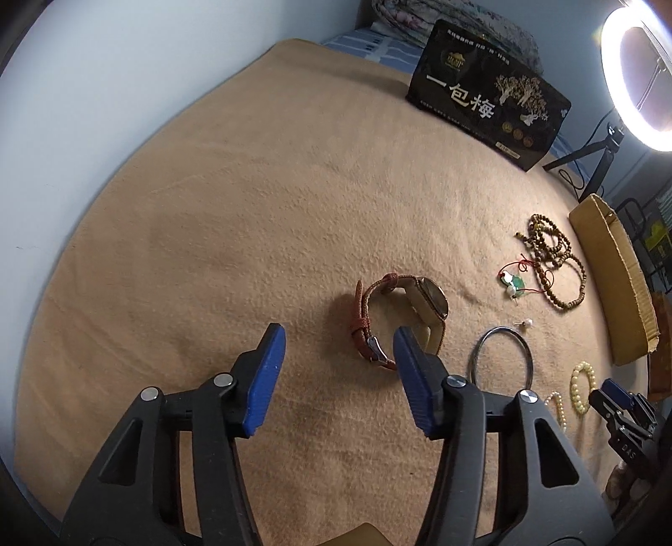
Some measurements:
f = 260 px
<question>Depth to the spot at column 297, row 59, please. Answer in centimetres.</question>
<answer>32.6 cm</answer>
<question>Depth to the spot at column 282, row 441, please. Answer in centimetres.</question>
<answer>11.3 cm</answer>
<question>Depth to the spot at column 452, row 262, please. Answer in centimetres.</question>
<answer>18.8 cm</answer>
<question>Depth to the spot at column 177, row 175, please. Answer in centimetres.</question>
<answer>17.4 cm</answer>
<question>Depth to the spot at column 170, row 318, please. Answer in centimetres.</question>
<answer>13.0 cm</answer>
